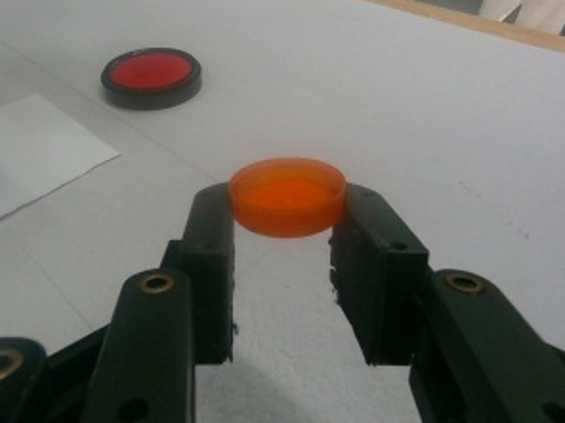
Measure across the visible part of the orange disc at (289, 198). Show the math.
Physical span ≈ 2.6 cm
Opposite edges: (231, 198), (344, 198)
Span in the image = 344 - 231 = 113 px
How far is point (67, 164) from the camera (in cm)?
23.3
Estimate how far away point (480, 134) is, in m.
0.250
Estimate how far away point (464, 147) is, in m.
0.240
